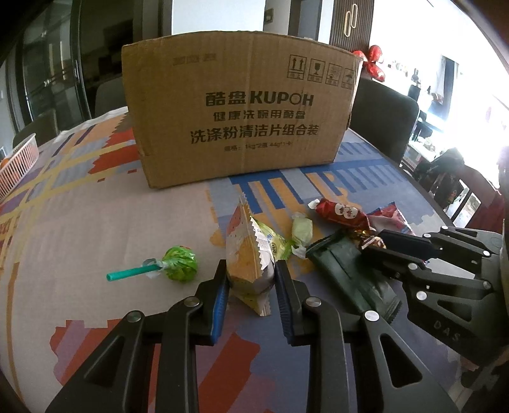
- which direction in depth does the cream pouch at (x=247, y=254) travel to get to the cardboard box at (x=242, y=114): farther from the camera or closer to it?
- Farther
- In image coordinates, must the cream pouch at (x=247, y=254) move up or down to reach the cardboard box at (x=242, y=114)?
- Up
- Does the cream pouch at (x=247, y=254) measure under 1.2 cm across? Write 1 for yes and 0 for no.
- 0
